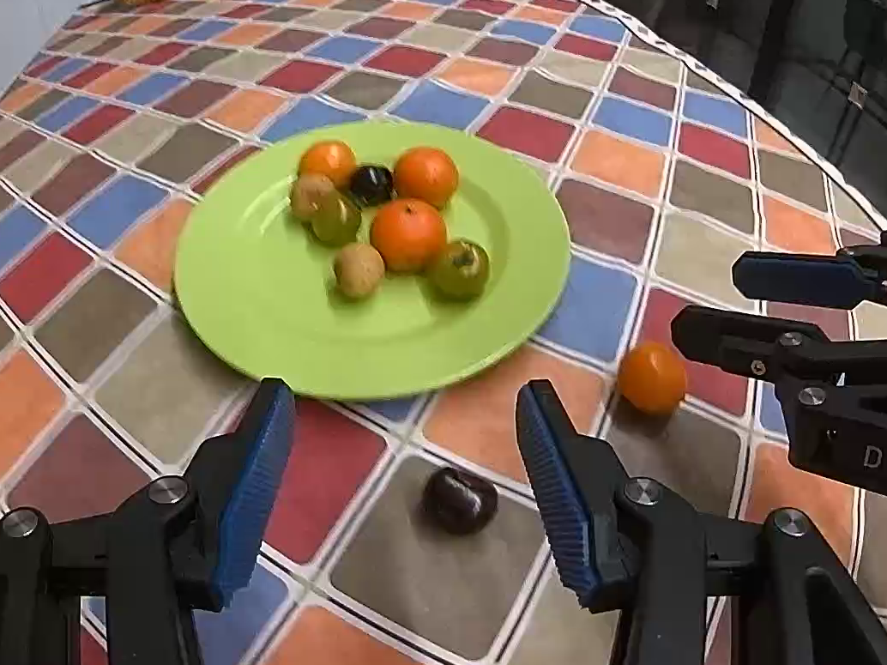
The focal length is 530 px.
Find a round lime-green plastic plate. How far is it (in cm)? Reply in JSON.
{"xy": [256, 309], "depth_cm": 25.9}
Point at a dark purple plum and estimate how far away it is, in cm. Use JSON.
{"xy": [458, 498], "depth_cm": 17.7}
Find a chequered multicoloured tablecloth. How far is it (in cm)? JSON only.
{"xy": [83, 265], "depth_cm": 30.0}
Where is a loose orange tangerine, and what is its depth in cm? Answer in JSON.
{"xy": [652, 377], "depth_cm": 20.5}
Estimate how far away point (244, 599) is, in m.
0.165
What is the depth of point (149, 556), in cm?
6.1
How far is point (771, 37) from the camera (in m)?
1.126
